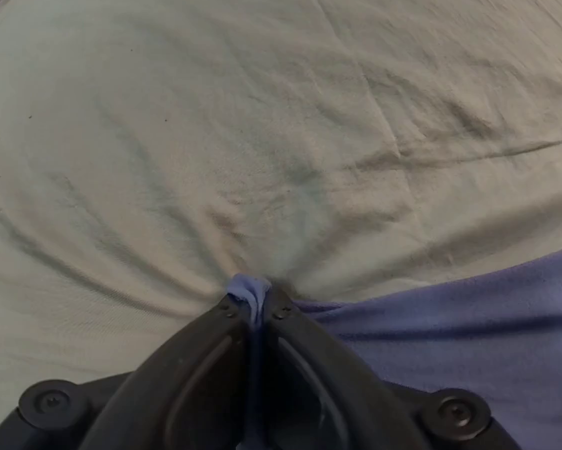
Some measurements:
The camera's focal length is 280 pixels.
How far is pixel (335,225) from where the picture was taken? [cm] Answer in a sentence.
I'd say 9.9 cm.
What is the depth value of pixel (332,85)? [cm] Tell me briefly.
Estimated at 11.2 cm.
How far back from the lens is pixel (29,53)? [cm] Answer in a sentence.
It's roughly 16.2 cm from the lens.
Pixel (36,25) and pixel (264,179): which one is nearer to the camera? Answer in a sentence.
Pixel (264,179) is closer to the camera.
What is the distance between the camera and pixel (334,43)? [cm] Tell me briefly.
Somewhere near 11.8 cm.
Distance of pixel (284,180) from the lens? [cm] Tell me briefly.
10.8 cm, roughly.
